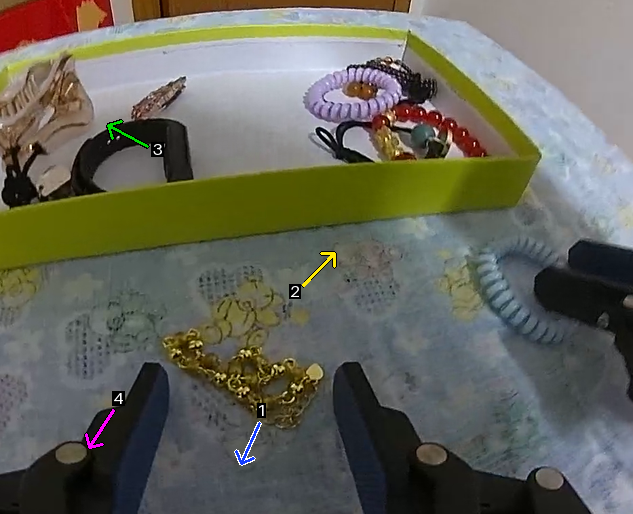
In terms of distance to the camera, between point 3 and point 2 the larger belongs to point 3.
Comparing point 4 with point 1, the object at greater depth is point 1.
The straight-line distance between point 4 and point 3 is 0.188 m.
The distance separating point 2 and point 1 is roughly 0.086 m.
